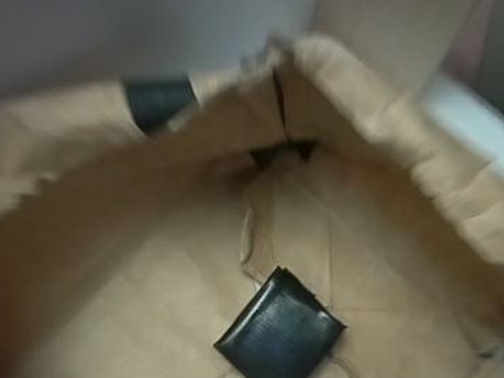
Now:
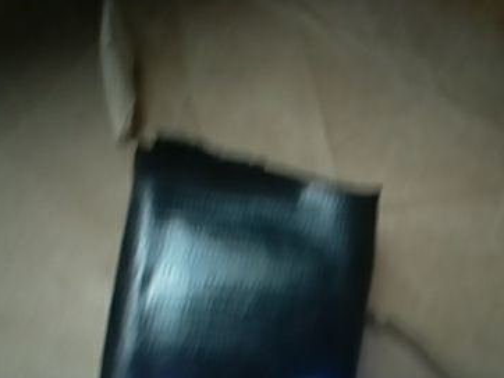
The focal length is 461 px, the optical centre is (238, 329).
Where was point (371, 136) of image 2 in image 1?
[349, 275]
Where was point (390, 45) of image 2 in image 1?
[367, 233]
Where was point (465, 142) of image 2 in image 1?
[391, 285]
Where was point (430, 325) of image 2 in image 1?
[357, 364]
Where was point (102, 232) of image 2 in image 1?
[223, 296]
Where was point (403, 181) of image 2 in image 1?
[359, 298]
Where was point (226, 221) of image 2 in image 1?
[283, 312]
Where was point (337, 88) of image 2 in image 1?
[339, 248]
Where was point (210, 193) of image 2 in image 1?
[280, 300]
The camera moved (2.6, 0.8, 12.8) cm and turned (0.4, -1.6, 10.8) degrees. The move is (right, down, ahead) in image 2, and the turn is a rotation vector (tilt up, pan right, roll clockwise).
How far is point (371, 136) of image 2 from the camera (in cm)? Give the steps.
Match in image 1: (349, 275)
Lens distortion: small
Corrected for the turn = (349, 275) rotated by (-0.4, 1.6, -10.8) degrees = (351, 257)
Disparity in y = 257 - 136 = 121 px
Pixels from centre = 257 - 329 = -72 px
Depth = (focal length * move down - pixels from centre * move ahead) / disparity = (461 * 0.8 - (-72) * 12.8) / 121 = (368.8 - (-921.6)) / 121 = 1290.4 / 121 = 10.7 cm
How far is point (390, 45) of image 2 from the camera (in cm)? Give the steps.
Match in image 1: (367, 233)
Lens distortion: too large to triangulate
Depth by eye ~ 10.5 cm
